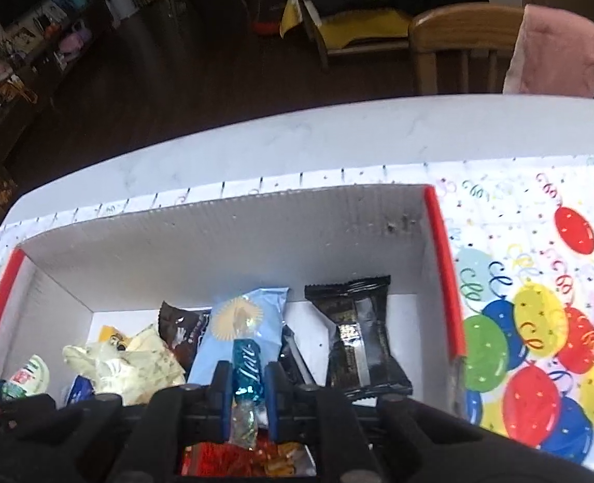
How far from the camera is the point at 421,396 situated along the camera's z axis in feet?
0.717

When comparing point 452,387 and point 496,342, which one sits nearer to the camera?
point 452,387

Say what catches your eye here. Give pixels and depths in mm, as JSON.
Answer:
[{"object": "black packet", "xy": [362, 342], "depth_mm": 226}, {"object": "pale blue packet", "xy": [242, 326], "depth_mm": 231}, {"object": "small blue foil candy", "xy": [246, 373], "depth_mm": 130}]

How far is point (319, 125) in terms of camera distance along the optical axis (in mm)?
397

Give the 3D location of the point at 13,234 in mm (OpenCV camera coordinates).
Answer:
(-377, -19, 418)

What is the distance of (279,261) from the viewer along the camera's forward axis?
24.0 centimetres

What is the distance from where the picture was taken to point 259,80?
6.147 ft

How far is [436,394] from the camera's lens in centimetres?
16.5

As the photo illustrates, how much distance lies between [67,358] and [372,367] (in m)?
0.185

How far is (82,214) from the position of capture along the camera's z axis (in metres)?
0.398

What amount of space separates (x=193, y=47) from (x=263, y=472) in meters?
2.752

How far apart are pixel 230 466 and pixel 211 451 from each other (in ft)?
0.056

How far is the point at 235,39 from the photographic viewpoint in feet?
7.507

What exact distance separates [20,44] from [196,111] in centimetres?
215.4

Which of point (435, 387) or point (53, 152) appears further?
point (53, 152)

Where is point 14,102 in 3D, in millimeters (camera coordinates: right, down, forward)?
(-1930, -1047, 2053)

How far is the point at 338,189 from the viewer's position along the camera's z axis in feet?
0.627

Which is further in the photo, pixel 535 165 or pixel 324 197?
pixel 535 165
